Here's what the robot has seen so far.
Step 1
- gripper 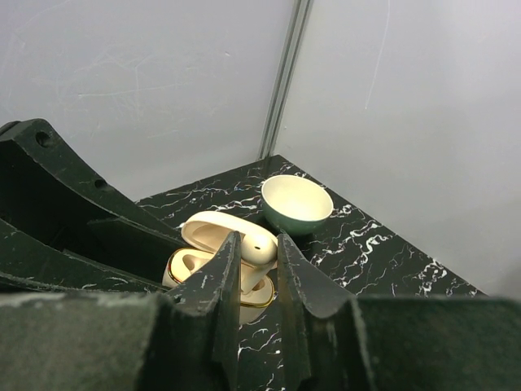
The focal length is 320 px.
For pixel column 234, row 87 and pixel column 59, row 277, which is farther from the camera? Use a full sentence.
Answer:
Between pixel column 234, row 87 and pixel column 59, row 277, the object deeper in the scene is pixel column 234, row 87.
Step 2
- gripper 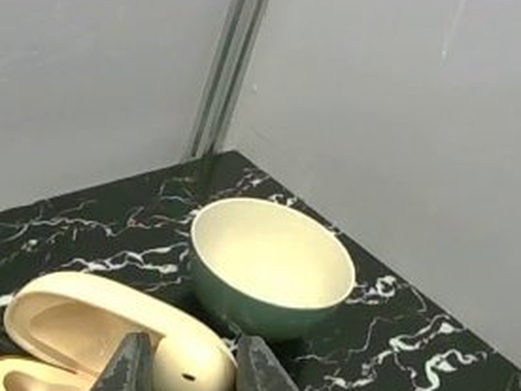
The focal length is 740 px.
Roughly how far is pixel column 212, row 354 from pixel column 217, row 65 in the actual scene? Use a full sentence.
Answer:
In the real scene, pixel column 212, row 354 and pixel column 217, row 65 are separated by 774mm, point to point.
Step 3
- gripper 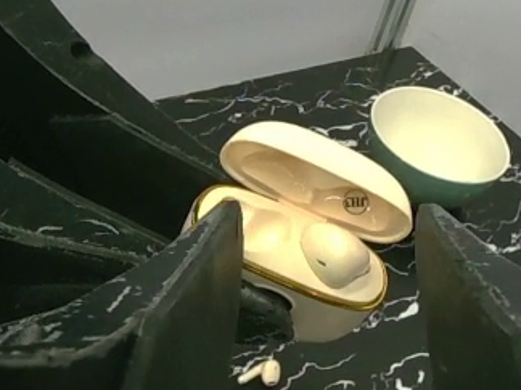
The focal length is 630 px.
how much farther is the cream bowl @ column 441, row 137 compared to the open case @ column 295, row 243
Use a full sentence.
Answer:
Along the optical axis, the cream bowl @ column 441, row 137 lies beyond the open case @ column 295, row 243 by 537mm.
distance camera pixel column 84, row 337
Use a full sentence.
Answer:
The z-distance from the camera to pixel column 84, row 337 is 78mm.
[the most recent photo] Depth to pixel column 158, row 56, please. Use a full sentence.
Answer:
Along the camera's viewing axis, pixel column 158, row 56 is 721mm out.
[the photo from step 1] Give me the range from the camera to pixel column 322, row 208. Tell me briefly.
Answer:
The depth of pixel column 322, row 208 is 679mm.
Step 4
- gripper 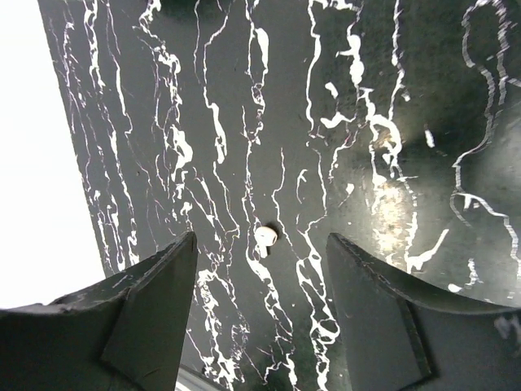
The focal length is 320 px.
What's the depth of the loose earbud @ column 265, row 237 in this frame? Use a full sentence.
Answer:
In camera coordinates, the loose earbud @ column 265, row 237 has a depth of 268mm.
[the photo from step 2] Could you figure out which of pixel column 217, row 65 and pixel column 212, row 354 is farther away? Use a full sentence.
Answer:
Of the pair pixel column 217, row 65 and pixel column 212, row 354, the one farther out is pixel column 217, row 65.
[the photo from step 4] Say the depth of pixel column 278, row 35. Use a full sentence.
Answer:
The z-distance from the camera to pixel column 278, row 35 is 225mm.
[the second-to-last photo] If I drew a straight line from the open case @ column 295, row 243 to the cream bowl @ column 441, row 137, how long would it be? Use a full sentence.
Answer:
The actual distance between the open case @ column 295, row 243 and the cream bowl @ column 441, row 137 is close to 577mm.
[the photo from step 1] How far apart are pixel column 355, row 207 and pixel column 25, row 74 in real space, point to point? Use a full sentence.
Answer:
Measured point to point, pixel column 355, row 207 and pixel column 25, row 74 are 712mm apart.
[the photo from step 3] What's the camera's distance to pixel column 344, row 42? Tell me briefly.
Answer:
The depth at pixel column 344, row 42 is 880mm.
